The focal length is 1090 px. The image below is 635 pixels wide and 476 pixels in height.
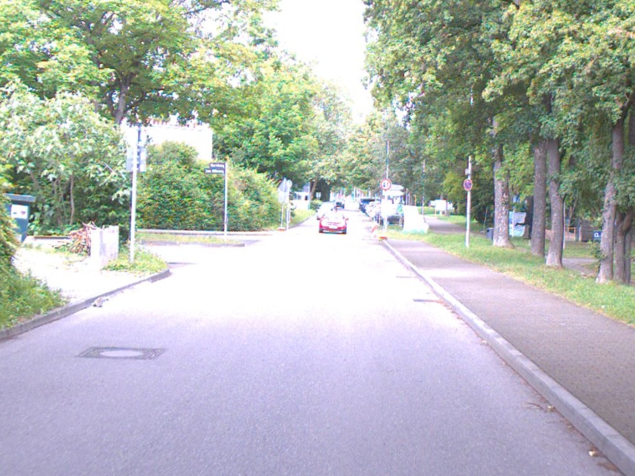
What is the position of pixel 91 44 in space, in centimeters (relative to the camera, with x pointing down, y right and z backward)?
(-669, -817, -3976)

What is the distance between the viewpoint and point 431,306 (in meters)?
17.8

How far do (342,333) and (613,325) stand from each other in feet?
11.3

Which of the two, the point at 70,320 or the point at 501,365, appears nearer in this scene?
the point at 501,365

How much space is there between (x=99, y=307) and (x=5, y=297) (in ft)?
9.16

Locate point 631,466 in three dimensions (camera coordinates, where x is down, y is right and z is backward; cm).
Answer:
(134, 193, -662)

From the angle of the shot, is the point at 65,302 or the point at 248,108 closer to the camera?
the point at 65,302

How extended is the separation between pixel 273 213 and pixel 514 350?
5501 centimetres

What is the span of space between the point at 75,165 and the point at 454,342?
1410 centimetres

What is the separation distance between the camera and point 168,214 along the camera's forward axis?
2078 inches

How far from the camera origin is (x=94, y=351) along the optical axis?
38.5 ft

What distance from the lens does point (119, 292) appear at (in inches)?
723

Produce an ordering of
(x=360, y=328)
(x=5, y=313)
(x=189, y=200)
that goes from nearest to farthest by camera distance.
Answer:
(x=5, y=313)
(x=360, y=328)
(x=189, y=200)

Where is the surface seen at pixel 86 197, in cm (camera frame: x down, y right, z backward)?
(-94, -560, -2674)

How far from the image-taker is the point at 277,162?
78272mm

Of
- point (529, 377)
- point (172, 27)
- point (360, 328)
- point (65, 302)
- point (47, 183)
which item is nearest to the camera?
point (529, 377)

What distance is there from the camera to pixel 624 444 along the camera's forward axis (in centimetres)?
683

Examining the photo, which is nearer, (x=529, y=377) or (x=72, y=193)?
(x=529, y=377)

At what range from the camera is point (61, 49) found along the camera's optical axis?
3580cm

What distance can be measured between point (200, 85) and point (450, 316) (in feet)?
79.4

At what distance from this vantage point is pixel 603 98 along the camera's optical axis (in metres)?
18.0

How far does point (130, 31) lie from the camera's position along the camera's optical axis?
39.4m

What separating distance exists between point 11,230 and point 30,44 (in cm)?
2201
